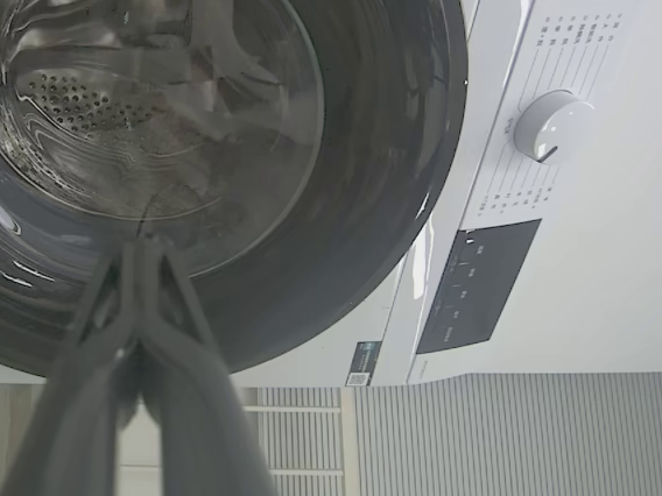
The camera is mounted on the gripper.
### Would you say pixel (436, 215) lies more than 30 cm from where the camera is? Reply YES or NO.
YES

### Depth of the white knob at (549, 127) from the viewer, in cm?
49.8 cm

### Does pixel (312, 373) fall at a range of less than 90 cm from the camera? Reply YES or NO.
YES

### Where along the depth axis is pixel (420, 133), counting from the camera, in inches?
17.1 in

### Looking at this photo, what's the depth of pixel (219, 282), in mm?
500 mm

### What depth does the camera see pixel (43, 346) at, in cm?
46.6 cm

